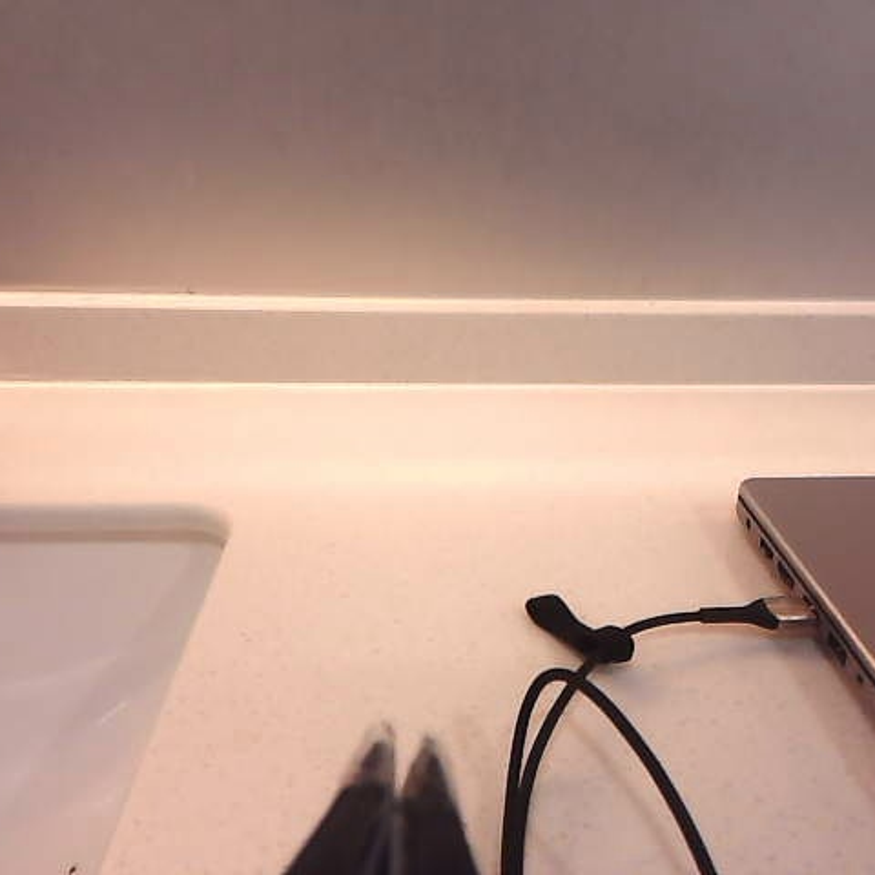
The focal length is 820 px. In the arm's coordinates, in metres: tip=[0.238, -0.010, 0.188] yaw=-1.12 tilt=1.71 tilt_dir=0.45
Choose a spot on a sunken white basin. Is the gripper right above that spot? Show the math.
Sunken white basin: pixel (30, 675)
Spot straight below the gripper: below the picture
Gap right in the picture ≈ -0.143 m
Gap up in the picture ≈ 0.158 m
Picture right, in the arm's axes = (cos(yaw), sin(yaw)) = (cos(-1.12), sin(-1.12)) = (0.436, -0.900)
Picture up, in the arm's axes = (-sin(yaw), cos(yaw)) = (0.900, 0.436)
Move = gap right * picture right + gap up * picture up = -0.143 * (0.436, -0.900) + 0.158 * (0.900, 0.436) = (0.080, 0.198) m
Target = tip + move = (0.238, -0.010) + (0.080, 0.198) = (0.318, 0.188) m
Length of the move = sqrt(0.080^2 + 0.198^2) = 0.214 m
Lined up (within 0.02 m)? 0.214 >= 0.02, so no
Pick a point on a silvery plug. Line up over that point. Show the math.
Silvery plug: pixel (786, 615)
Spot straight below the gripper: below the picture
Gap right in the picture ≈ 0.118 m
Gap up in the picture ≈ 0.183 m
Picture right, in the arm's axes = (cos(yaw), sin(yaw)) = (cos(-1.12), sin(-1.12)) = (0.436, -0.900)
Picture up, in the arm's axes = (-sin(yaw), cos(yaw)) = (0.900, 0.436)
Move = gap right * picture right + gap up * picture up = 0.118 * (0.436, -0.900) + 0.183 * (0.900, 0.436) = (0.216, -0.026) m
Target = tip + move = (0.238, -0.010) + (0.216, -0.026) = (0.454, -0.036) m
Length of the move = sqrt(0.216^2 + (-0.026)^2) = 0.218 m
Lined up before moving (within 0.02 m)? 0.218 >= 0.02, so no
